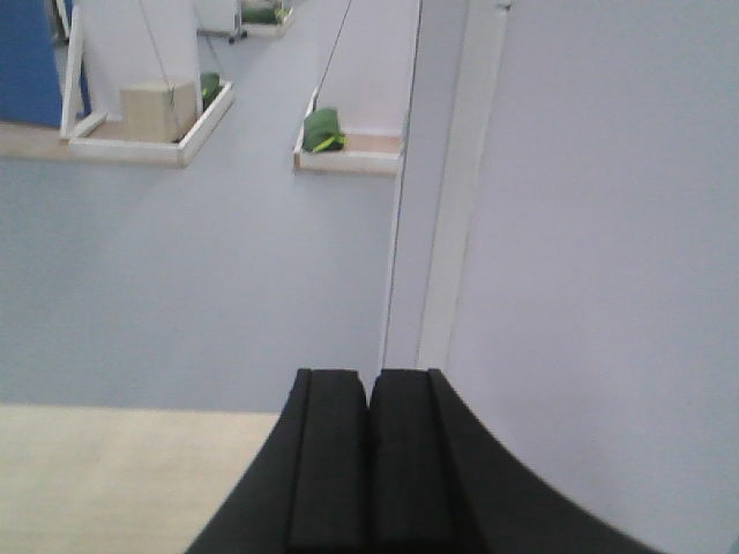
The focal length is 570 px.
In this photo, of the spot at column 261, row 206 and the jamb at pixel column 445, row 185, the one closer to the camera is the jamb at pixel column 445, row 185.
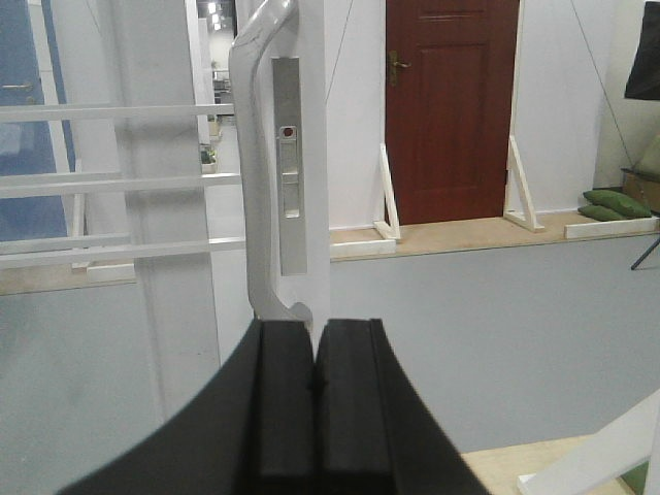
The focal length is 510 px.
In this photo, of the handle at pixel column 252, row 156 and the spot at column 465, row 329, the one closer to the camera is the handle at pixel column 252, row 156.
